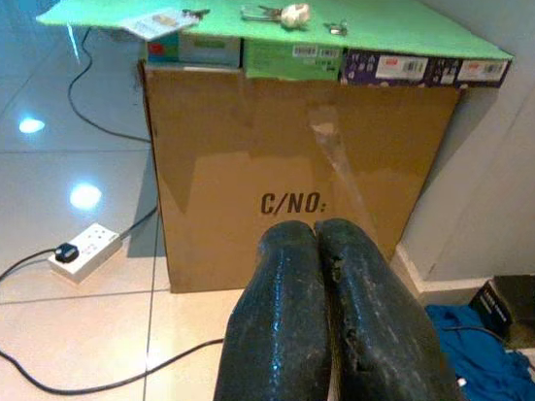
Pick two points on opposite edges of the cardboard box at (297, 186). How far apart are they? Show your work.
True span ~ 50.4 cm
Opposite edges: (157, 178), (418, 193)
Span in the image = sqrt((418 - 157)**2 + (193 - 178)**2) = 261 px
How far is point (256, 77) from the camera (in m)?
0.523
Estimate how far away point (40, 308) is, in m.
0.787
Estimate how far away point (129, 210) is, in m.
1.022
